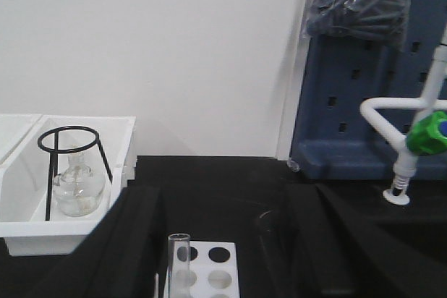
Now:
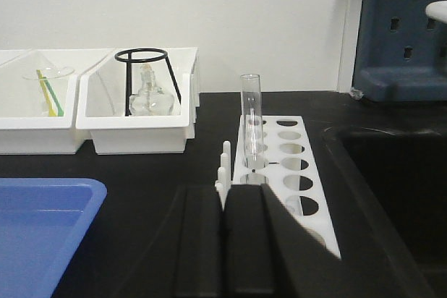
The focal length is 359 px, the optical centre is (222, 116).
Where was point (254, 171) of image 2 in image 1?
out of view
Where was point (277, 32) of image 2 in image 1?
[220, 100]
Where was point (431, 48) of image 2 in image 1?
[364, 125]
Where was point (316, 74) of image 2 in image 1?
[257, 140]
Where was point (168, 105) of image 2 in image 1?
[97, 191]
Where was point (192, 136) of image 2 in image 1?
hidden
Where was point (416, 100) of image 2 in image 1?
[348, 179]
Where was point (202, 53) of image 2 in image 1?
[142, 115]
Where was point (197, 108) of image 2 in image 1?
[132, 178]
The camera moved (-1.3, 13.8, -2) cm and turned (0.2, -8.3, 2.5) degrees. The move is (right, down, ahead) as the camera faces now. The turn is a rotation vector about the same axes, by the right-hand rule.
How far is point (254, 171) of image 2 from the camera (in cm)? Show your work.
In image 1: out of view, so can't triangulate
Depth ≈ 30.5 cm
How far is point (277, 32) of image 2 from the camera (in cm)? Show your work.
In image 1: (220, 100)
Lens distortion: small
Corrected for the turn = (220, 100) rotated by (-0.2, 8.3, -2.5) degrees = (272, 100)
Parallax in y = 100 - 32 = 68 px
Pixels from centre = 100 - 116 = -16 px
Depth = (focal length × move down - pixels from centre × move ahead) / parallax = (359 × 13.8 - (-16) × (-2)) / 68 = (4954.2 - 32) / 68 = 4922.2 / 68 = 72.4 cm
